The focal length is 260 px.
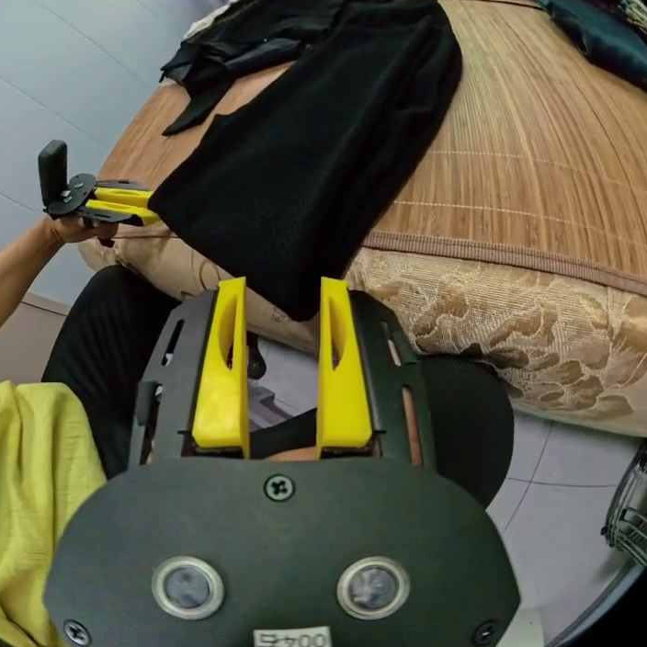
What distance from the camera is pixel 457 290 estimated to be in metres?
0.21

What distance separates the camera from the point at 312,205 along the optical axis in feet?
0.73

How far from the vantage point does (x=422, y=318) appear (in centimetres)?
22.5

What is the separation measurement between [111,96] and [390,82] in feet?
6.48

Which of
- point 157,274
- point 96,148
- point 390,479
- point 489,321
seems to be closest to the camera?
point 390,479

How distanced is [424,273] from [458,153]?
0.486ft

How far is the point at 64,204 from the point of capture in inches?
8.66

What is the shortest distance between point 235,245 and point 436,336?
0.726ft

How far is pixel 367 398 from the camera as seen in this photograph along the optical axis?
0.07m

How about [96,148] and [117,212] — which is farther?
[96,148]

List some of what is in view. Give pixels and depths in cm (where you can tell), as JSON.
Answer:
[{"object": "bamboo mat", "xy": [578, 149]}, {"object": "black pants", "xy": [330, 121], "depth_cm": 25.6}]

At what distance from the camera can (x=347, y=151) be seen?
0.22m

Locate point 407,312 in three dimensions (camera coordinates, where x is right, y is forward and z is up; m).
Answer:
(0.077, 0.230, 0.009)

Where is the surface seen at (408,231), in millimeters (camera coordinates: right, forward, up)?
(83, 228, 85)

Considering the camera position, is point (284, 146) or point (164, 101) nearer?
point (284, 146)

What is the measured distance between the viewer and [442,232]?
21.6 cm

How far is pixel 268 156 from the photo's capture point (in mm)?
275

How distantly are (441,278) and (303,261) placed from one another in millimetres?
125
